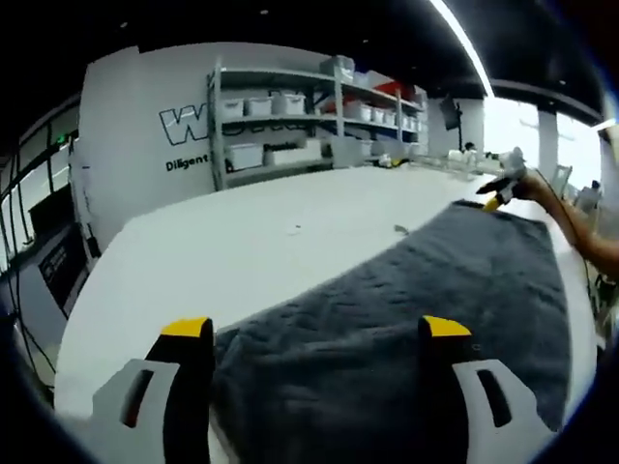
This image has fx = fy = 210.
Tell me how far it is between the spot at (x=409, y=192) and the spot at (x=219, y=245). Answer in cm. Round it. 57 centimeters
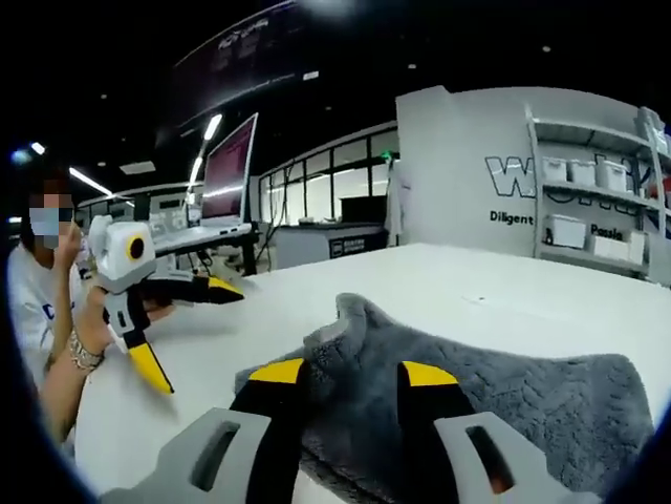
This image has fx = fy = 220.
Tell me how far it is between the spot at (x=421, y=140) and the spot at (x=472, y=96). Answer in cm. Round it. 95 centimeters
